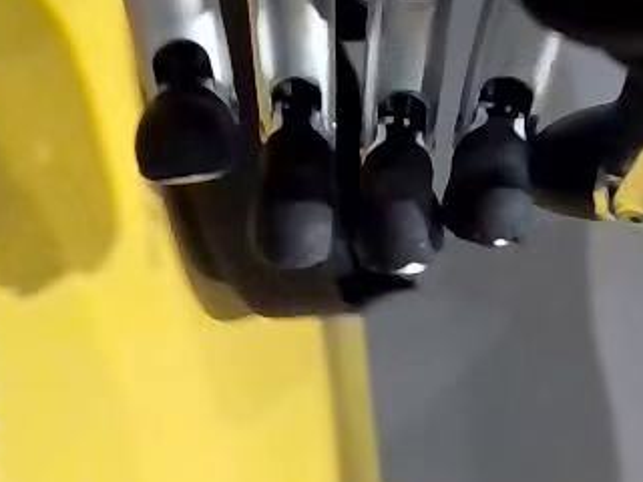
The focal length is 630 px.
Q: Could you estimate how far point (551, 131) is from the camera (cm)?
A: 10.8 centimeters.
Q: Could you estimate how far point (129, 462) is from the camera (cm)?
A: 15.8 centimeters.
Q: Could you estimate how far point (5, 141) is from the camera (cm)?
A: 13.0 centimeters.
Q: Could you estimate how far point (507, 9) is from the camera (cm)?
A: 9.2 centimeters.
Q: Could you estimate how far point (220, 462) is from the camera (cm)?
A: 21.4 centimeters.
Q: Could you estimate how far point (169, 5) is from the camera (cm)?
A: 10.0 centimeters.
